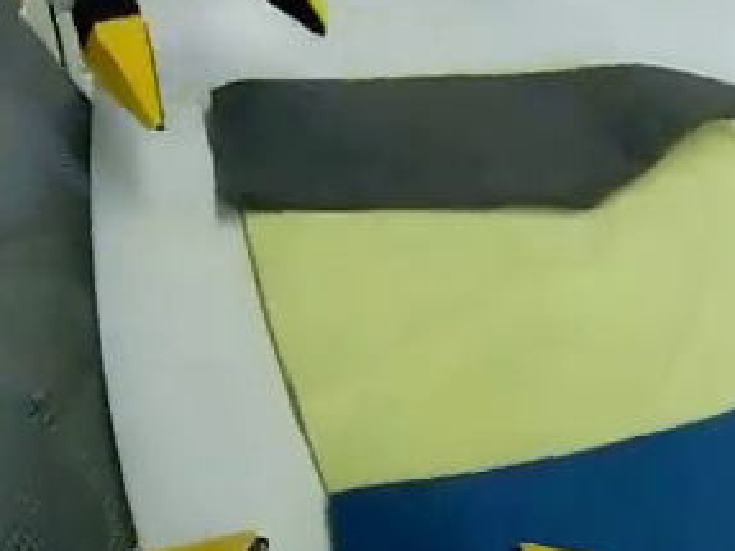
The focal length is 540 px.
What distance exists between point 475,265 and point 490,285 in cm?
1.1

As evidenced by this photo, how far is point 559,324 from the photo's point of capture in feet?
0.612

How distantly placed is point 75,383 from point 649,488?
7.41 inches

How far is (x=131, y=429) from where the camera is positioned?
0.501ft

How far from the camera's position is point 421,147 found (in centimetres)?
24.2

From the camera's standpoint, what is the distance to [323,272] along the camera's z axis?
0.195 m

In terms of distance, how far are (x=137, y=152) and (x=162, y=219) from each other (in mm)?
52

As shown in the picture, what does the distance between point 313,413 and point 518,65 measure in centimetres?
25.4

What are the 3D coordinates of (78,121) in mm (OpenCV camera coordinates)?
(-152, -82, 248)

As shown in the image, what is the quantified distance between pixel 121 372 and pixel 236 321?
4.3 cm

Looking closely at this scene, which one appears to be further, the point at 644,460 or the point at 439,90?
the point at 439,90

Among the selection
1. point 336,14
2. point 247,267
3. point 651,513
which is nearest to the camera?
point 651,513

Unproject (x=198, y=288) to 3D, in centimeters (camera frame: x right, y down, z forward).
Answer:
(-6.1, 0.4, 18.8)

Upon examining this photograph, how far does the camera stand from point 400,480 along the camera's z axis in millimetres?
148

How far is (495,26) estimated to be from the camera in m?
0.348

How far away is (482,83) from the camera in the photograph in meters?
0.283

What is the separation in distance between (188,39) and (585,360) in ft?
0.967

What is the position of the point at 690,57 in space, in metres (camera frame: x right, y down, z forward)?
(0.267, -0.185, 0.369)

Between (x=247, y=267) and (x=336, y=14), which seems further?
(x=336, y=14)

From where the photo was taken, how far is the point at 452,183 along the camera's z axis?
229 millimetres

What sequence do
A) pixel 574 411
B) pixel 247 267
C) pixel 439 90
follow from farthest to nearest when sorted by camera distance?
pixel 439 90 > pixel 247 267 > pixel 574 411

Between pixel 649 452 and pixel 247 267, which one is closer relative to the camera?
pixel 649 452

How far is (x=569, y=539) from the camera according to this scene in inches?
5.39
